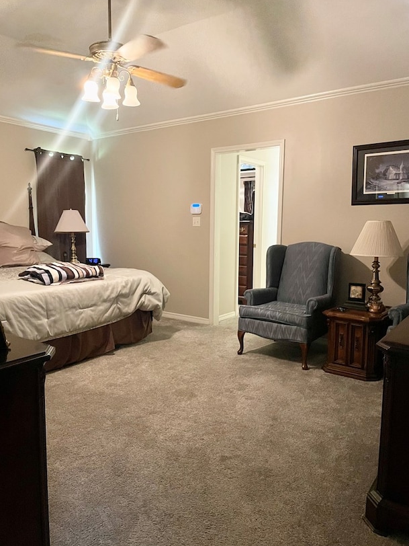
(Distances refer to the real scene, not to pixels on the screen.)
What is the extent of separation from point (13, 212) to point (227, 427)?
403 cm

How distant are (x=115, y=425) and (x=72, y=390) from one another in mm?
680

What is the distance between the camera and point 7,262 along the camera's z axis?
4.45m

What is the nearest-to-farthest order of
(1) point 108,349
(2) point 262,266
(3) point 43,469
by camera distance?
1. (3) point 43,469
2. (1) point 108,349
3. (2) point 262,266

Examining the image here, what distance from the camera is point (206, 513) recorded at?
1.78 metres

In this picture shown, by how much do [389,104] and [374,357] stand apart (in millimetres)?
2196

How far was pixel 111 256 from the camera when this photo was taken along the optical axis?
6.11 meters

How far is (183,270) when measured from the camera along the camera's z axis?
5.34 meters

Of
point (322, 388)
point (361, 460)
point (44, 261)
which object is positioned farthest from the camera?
point (44, 261)

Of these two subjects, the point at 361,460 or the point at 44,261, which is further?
the point at 44,261

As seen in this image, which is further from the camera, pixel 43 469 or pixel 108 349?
pixel 108 349

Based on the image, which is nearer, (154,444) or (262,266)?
(154,444)

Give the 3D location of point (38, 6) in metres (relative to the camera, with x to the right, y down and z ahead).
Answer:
(-1.29, -2.07, 3.36)

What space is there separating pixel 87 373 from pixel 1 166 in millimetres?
3027

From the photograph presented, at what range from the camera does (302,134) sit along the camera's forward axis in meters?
4.29

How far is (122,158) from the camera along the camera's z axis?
578 centimetres

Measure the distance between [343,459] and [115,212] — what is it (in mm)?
4585

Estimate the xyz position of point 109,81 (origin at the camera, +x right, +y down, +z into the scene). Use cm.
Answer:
(-64, -128, 289)

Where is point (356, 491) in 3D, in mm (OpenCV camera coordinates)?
(691, 991, 1932)

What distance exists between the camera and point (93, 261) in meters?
5.60

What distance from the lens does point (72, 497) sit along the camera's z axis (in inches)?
74.2

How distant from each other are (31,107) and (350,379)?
4637mm

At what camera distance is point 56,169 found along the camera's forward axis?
5.62m
